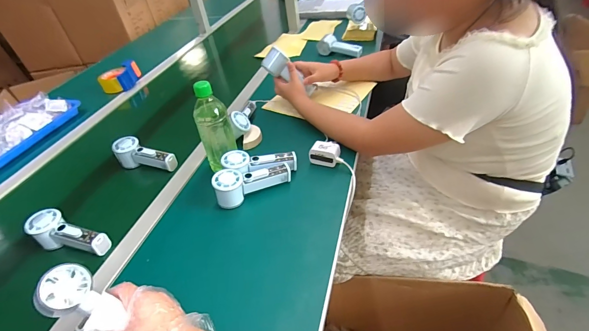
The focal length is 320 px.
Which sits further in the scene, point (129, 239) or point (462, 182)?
point (462, 182)

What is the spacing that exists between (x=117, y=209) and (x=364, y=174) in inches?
24.42

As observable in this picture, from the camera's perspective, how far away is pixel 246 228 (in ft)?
2.023

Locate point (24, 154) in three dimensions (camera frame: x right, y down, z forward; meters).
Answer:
(-0.730, -0.029, 0.865)

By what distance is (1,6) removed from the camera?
5.569ft

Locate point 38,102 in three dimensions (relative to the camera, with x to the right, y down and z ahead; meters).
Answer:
(-0.794, -0.195, 0.991)

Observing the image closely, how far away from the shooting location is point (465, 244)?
74.7 cm

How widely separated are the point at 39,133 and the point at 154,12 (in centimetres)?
147.0

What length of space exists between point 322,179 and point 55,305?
466mm

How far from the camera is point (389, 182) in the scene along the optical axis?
83.9cm

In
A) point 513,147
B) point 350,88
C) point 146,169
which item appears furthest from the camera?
point 350,88

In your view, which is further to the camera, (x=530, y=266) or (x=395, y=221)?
(x=530, y=266)

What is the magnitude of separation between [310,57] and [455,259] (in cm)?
77.3

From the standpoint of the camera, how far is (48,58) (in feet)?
6.189

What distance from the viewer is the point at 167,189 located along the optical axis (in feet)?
2.261

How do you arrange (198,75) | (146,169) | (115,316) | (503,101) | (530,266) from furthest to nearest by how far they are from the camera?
1. (198,75)
2. (530,266)
3. (146,169)
4. (503,101)
5. (115,316)

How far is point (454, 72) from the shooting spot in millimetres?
513

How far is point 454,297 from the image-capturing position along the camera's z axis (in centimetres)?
86.8

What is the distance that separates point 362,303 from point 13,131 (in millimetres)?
1071

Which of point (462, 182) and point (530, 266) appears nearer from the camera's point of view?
point (462, 182)

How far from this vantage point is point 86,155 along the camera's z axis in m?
0.961

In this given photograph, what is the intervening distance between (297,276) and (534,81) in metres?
0.481

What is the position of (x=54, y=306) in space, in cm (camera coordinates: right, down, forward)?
(-29.4, 17.2, 39.1)
